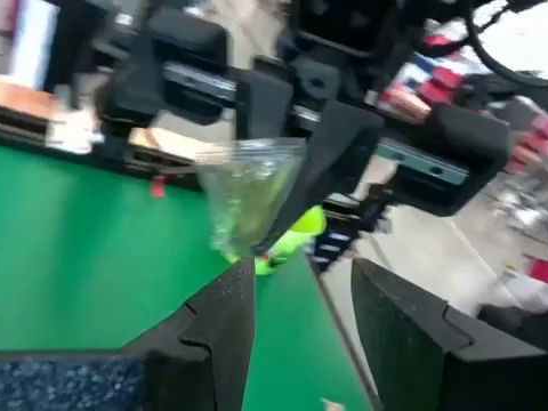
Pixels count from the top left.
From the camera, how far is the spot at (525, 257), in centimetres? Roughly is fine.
Estimated at 343 centimetres.
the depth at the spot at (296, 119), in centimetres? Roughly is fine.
Roughly 19 centimetres from the viewpoint.
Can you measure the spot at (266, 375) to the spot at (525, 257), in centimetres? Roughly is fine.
About 380 centimetres.
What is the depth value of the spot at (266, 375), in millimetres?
463 millimetres.
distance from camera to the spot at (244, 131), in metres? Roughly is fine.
The spot at (244, 131) sits about 0.19 metres away.
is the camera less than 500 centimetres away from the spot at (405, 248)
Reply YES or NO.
YES
